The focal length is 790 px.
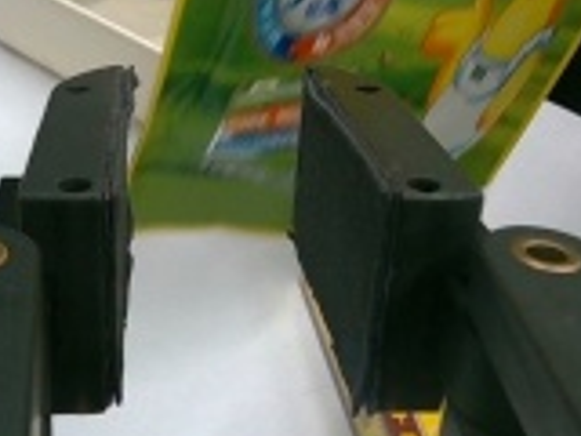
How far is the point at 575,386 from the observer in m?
0.06

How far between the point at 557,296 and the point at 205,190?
125mm

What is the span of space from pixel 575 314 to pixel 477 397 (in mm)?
15

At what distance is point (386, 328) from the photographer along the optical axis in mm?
89

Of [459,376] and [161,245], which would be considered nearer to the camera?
[459,376]

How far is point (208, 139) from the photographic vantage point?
0.18 metres

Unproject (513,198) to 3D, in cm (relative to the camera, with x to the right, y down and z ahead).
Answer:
(11.4, -1.1, 43.6)

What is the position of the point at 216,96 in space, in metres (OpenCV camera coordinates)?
(-0.017, -0.027, 0.175)

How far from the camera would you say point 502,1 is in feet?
0.70

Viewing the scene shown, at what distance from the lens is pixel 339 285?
0.324 ft

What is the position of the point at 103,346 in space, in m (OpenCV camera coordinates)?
(-0.020, 0.014, 0.084)

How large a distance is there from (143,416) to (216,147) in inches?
4.83

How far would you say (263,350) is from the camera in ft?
1.01

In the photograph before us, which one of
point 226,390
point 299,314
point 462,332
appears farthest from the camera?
point 299,314

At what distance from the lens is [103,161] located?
0.08 m

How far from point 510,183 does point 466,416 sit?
374mm

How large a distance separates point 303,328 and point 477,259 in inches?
9.56

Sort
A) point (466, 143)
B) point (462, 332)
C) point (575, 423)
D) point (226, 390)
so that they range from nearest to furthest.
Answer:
1. point (575, 423)
2. point (462, 332)
3. point (466, 143)
4. point (226, 390)

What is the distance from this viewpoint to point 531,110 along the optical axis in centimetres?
26.0

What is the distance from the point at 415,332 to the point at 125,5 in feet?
1.18

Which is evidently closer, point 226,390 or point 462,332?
point 462,332

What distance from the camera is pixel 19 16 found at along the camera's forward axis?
374 mm

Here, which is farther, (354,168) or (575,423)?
(354,168)
